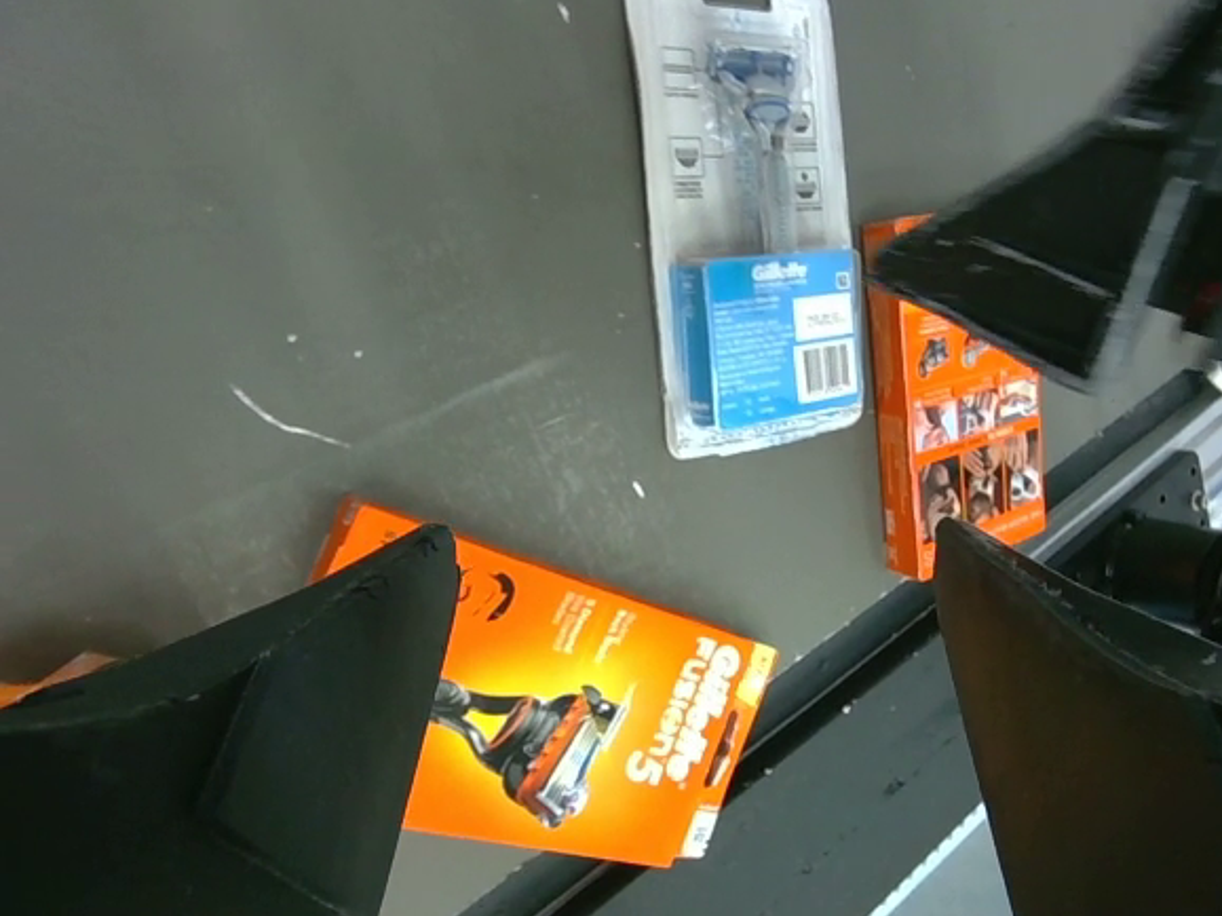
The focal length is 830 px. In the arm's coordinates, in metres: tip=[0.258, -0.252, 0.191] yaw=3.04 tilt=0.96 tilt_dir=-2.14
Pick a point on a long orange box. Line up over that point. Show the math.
Long orange box: pixel (570, 710)
Going straight down, the gripper lands at: (434, 468)
Gap right in the image ≈ 0.045 m
Gap up in the image ≈ -0.093 m
Image right, in the arm's axes = (cos(yaw), sin(yaw)) = (cos(3.04), sin(3.04)) = (-0.995, 0.101)
Image up, in the arm's axes = (-sin(yaw), cos(yaw)) = (-0.101, -0.995)
Move = gap right × image right + gap up × image up = 0.045 × (-0.995, 0.101) + (-0.093) × (-0.101, -0.995) = (-0.035, 0.097) m
Target = tip + move = (0.258, -0.252) + (-0.035, 0.097) = (0.223, -0.155) m
Length of the move = √((-0.035)² + 0.097²) = 0.103 m
Already lined up (within 0.02 m)? 0.103 ≥ 0.02, so no
